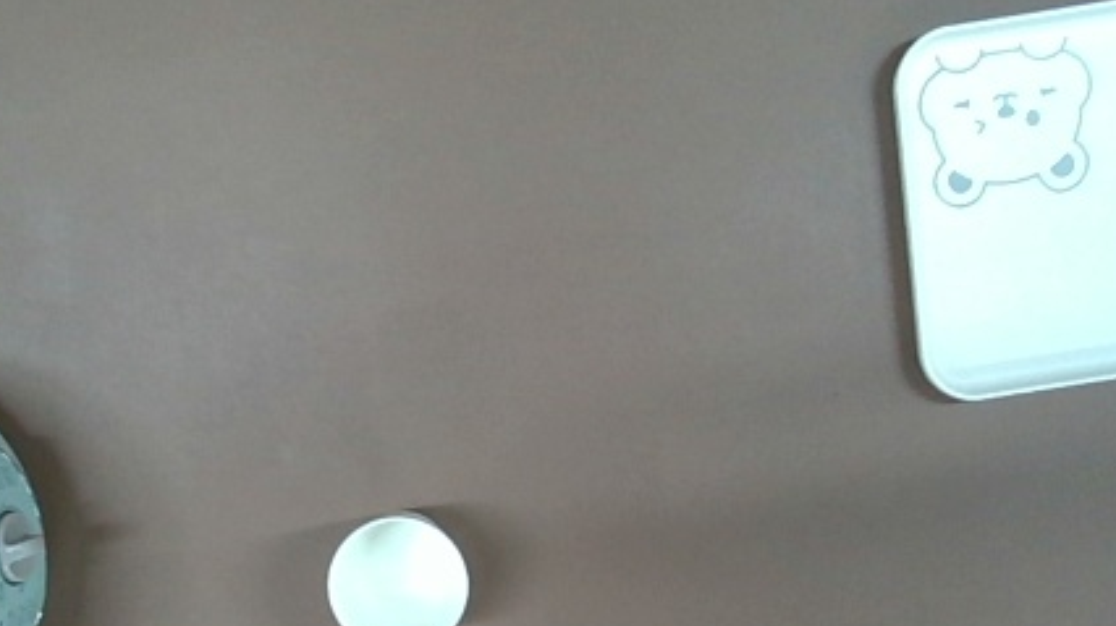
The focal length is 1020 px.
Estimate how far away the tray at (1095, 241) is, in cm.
60.8
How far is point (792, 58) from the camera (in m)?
0.604
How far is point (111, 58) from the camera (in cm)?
60.7
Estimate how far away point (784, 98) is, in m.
0.607
